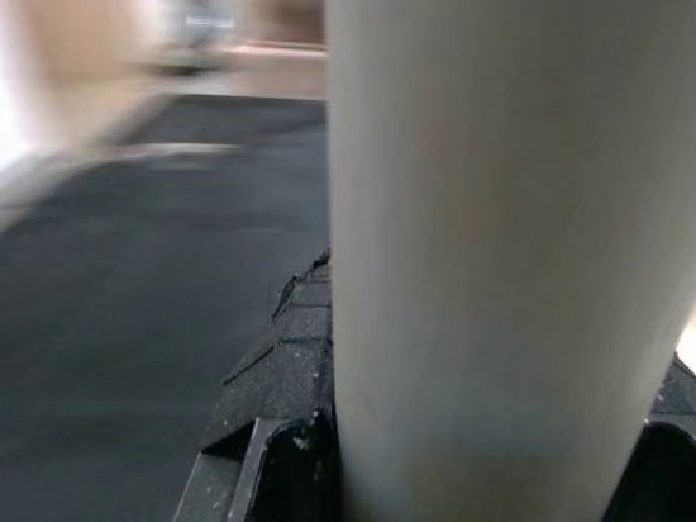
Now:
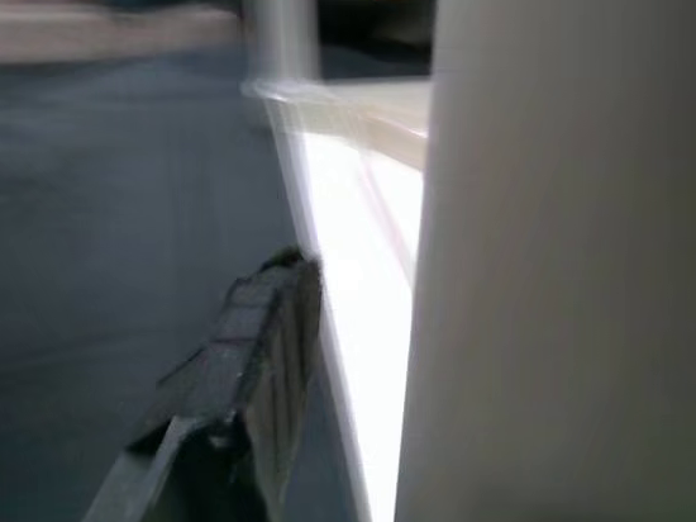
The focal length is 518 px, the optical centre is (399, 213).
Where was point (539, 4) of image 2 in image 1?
out of view
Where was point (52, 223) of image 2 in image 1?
[262, 244]
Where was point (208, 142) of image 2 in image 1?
hidden
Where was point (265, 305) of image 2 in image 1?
on the gripper
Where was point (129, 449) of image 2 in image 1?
on the gripper
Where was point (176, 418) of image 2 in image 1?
on the gripper
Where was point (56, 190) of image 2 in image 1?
[264, 211]
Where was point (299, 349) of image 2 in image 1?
on the gripper
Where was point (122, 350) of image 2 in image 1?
hidden
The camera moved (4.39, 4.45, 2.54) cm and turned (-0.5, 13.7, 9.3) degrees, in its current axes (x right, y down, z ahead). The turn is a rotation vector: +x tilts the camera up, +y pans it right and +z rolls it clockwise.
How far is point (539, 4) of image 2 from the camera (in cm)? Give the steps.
Same point in image 1: out of view, so can't triangulate
Estimated depth ≈ 5.2 cm
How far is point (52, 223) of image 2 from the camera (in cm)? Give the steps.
Same point in image 1: (262, 244)
Lens distortion: small
With the camera's turn undone = (262, 244) rotated by (0.5, -13.7, -9.3) degrees = (126, 277)
Shift in x = 126 − 52 = 74 px
Pixels from centre = 126 − 399 = -273 px
Depth = (focal length × move right − pixels from centre × move ahead) ÷ shift = (518 × 4.39 − (-273) × 2.54) ÷ 74 = (2274.02 − (-693.42)) ÷ 74 = 2967.44 ÷ 74 = 40.1 cm
